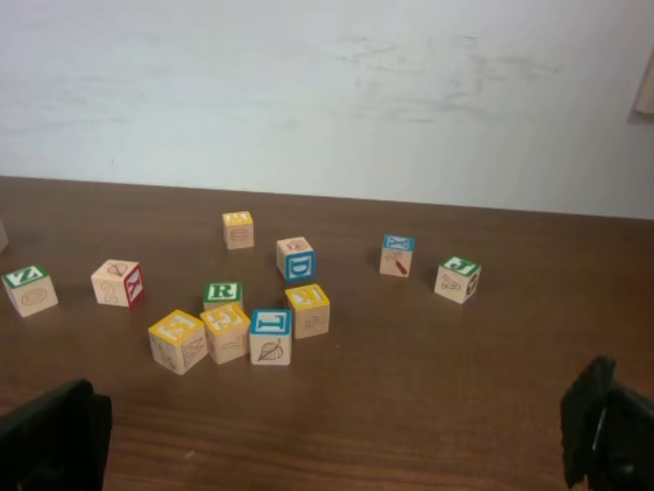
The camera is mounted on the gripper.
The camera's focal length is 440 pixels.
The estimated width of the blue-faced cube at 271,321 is 1.2 inches.
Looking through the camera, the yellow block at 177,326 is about 13.1 inches away.
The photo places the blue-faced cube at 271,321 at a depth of 13.4 inches.
